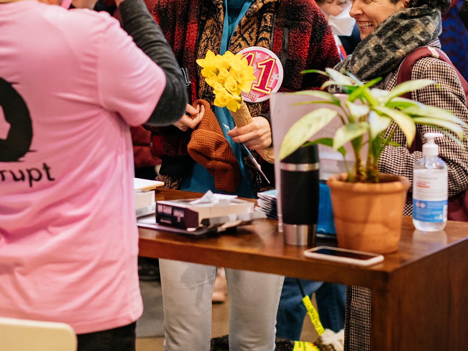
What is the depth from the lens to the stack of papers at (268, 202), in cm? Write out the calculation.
Edges: (271, 189), (271, 218)
True size parallel to the image plane ≈ 6.7 cm
Size in pixels = 218 - 189 = 29 px
Focal length ≈ 870 px
Depth = focal length * true size / size in pixels = 870 * 6.7 / 29 = 201.0 cm
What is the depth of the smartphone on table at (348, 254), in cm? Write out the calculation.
Edges: (306, 250), (381, 262)
True size parallel to the image plane ≈ 14.3 cm
Size in pixels = sqrt((381 - 306)^2 + (262 - 250)^2) = 76 px
Depth = focal length * true size / size in pixels = 870 * 14.3 / 76 = 163.7 cm
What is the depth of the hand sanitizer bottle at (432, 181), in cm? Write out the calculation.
Edges: (430, 132), (430, 231)
True size parallel to the image plane ≈ 21.2 cm
Size in pixels = 231 - 132 = 99 px
Depth = focal length * true size / size in pixels = 870 * 21.2 / 99 = 186.3 cm
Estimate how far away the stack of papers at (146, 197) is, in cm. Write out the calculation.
Edges: (143, 178), (143, 216)
True size parallel to the image plane ≈ 8.8 cm
Size in pixels = 216 - 178 = 38 px
Depth = focal length * true size / size in pixels = 870 * 8.8 / 38 = 201.5 cm
